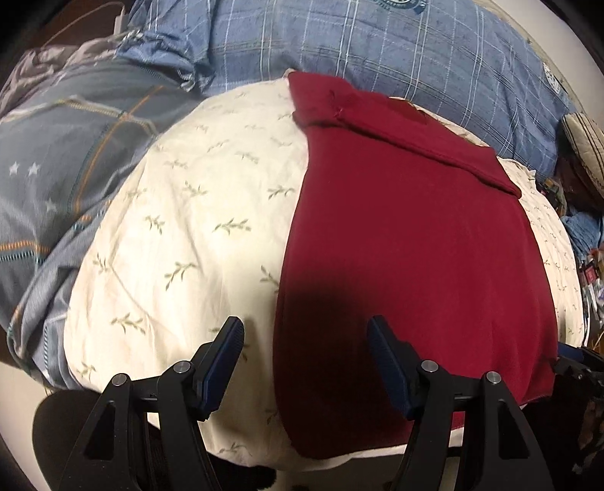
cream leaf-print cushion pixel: (195, 226)
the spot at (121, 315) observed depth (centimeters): 11.6
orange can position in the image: No orange can in view.
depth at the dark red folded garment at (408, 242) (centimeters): 17.6
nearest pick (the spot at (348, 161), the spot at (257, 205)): spot at (257, 205)
